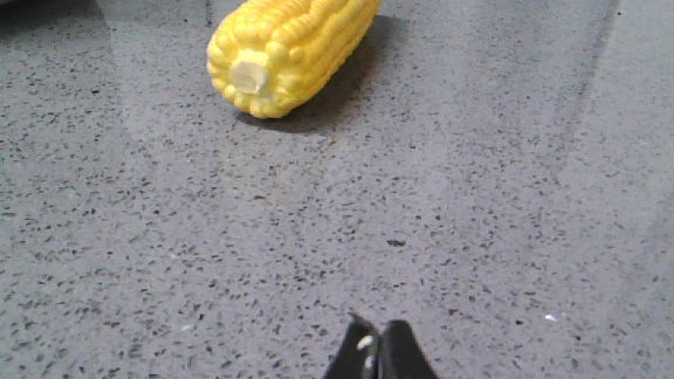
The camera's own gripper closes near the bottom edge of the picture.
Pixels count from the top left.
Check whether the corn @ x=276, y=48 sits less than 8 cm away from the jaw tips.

no

